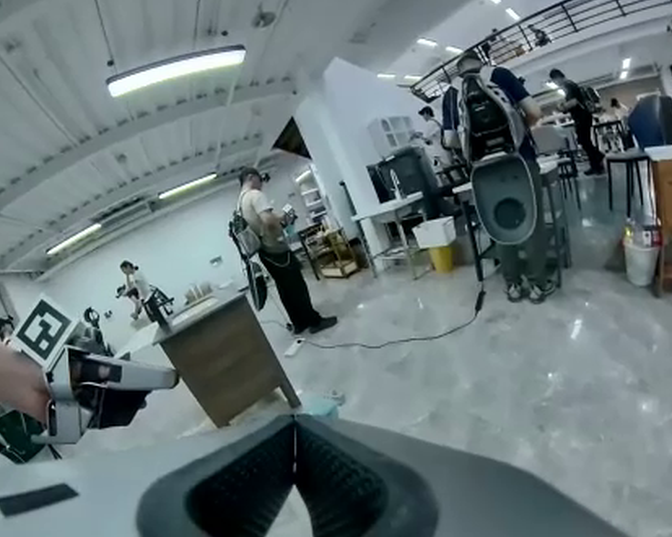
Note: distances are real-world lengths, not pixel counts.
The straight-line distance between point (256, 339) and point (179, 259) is 373 centimetres.
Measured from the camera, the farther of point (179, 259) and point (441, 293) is point (179, 259).
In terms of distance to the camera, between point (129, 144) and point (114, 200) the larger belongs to point (114, 200).
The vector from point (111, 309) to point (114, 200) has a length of 188 centimetres.
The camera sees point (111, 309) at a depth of 320 centimetres.
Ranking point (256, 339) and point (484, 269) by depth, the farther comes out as point (484, 269).
